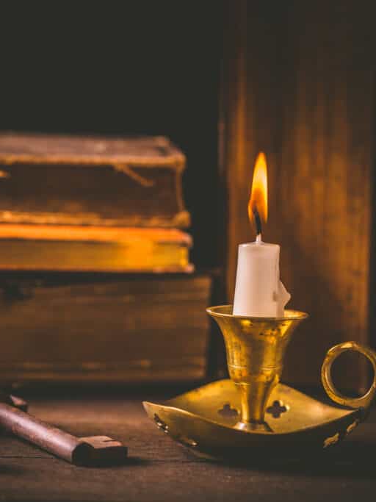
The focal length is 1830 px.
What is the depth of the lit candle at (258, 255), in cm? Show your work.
Edge pixels: (262, 151), (247, 317)
True size ~ 9.5 cm
Apparent size = sqrt((262 - 247)**2 + (317 - 151)**2) = 167 px
Distance from the camera = focal length * true size / apparent size = 1830 * 9.5 / 167 = 104.1 cm
